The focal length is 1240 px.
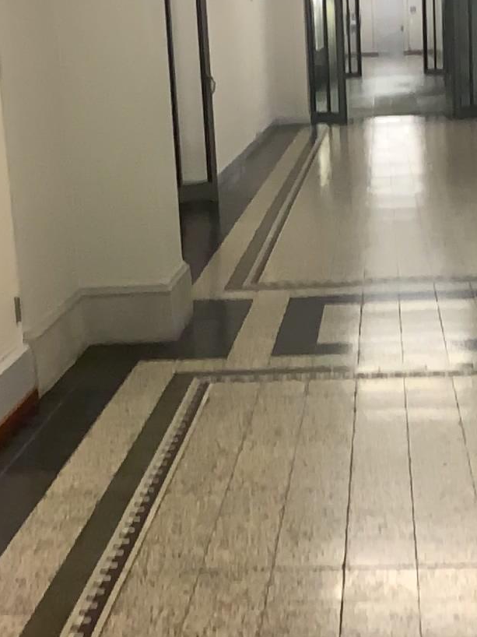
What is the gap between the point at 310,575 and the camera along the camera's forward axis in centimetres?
349

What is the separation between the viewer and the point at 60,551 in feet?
12.3

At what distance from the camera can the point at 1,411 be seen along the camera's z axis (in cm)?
498

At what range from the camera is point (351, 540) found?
3689 mm
